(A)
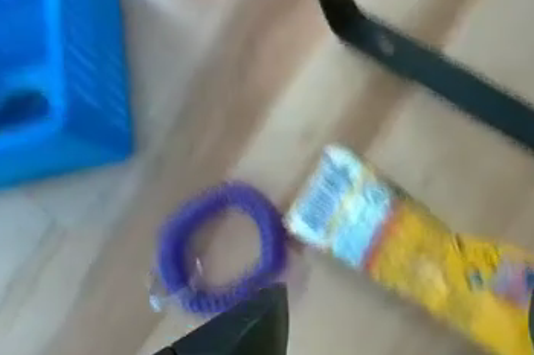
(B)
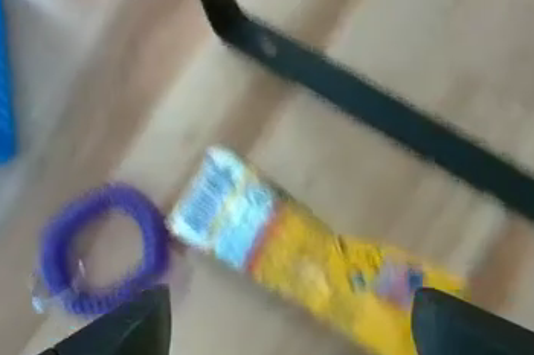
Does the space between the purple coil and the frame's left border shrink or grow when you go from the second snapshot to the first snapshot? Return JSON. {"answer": "grow"}
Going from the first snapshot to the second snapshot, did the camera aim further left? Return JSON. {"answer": "no"}
